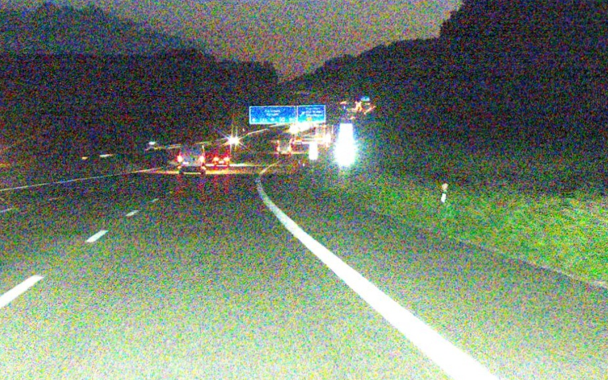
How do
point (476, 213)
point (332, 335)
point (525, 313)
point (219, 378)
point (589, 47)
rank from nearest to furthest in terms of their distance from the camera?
point (219, 378), point (332, 335), point (525, 313), point (476, 213), point (589, 47)

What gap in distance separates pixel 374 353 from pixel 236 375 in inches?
84.8

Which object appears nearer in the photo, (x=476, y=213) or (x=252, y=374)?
(x=252, y=374)

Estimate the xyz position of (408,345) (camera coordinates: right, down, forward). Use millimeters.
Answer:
(849, 1255, 18628)

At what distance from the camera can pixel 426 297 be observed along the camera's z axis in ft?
80.8

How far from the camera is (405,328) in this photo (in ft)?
65.6

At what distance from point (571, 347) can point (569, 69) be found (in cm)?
5731

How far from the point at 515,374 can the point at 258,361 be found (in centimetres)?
196

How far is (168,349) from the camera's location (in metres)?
17.9

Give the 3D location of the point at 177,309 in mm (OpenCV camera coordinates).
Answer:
(-1241, 1167, 22227)

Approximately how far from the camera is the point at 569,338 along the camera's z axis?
19.3 meters

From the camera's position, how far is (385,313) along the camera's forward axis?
21997mm

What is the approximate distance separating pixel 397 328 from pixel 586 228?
42.9 ft

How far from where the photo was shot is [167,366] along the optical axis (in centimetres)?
1649

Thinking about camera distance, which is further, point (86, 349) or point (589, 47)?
point (589, 47)

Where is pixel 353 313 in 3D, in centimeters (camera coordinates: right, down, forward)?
(48, 119, 2198)

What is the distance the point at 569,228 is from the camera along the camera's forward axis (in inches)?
1343

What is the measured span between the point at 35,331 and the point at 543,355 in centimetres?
442

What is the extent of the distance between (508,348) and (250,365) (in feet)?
8.84

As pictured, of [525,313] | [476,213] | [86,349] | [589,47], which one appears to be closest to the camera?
[86,349]

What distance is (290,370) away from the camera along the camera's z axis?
16239mm

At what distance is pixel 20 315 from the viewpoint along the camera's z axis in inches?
828
